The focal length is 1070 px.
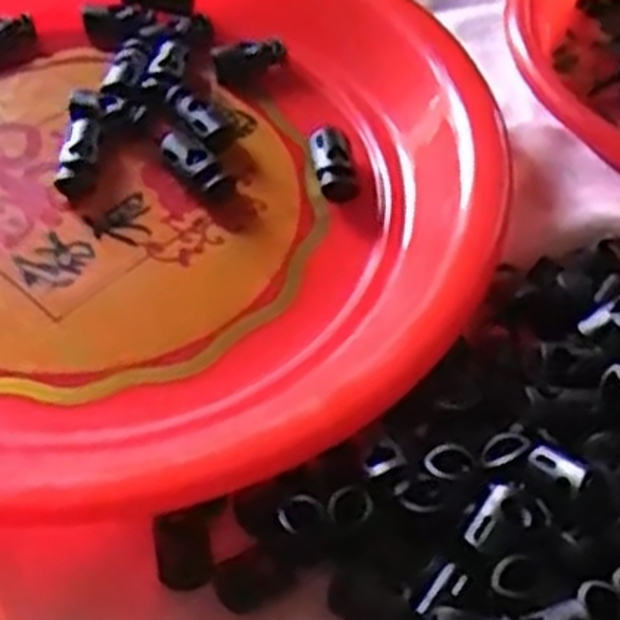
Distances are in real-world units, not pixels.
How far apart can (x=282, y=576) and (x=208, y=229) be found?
0.402 feet

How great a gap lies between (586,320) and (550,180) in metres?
0.072

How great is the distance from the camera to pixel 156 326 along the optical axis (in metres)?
0.318

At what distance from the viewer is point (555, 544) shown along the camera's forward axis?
10.20 inches

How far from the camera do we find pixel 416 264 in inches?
12.75

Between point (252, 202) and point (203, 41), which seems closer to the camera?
point (252, 202)

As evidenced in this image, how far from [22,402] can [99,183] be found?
84 millimetres

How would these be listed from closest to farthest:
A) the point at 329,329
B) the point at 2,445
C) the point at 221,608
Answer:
the point at 221,608 < the point at 2,445 < the point at 329,329

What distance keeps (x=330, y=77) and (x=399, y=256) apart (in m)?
0.086

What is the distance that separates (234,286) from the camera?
0.330m

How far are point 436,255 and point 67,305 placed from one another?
11.2cm

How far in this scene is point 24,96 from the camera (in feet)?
1.252

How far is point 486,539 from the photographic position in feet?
0.851

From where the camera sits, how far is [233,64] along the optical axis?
15.37 inches

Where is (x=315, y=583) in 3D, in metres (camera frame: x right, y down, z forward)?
(0.001, 0.068, 0.265)

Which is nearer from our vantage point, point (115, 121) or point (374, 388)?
point (374, 388)

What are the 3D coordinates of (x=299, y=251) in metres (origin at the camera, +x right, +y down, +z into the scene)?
(-0.003, -0.019, 0.341)

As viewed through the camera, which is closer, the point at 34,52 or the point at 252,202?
the point at 252,202

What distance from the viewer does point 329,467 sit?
0.272m

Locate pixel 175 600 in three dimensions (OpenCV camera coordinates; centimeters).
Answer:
(-3.3, 7.2, 26.3)

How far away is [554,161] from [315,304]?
10.3 centimetres

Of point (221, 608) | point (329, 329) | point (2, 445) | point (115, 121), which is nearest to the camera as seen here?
point (221, 608)

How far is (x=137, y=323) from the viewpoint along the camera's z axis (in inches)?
12.51
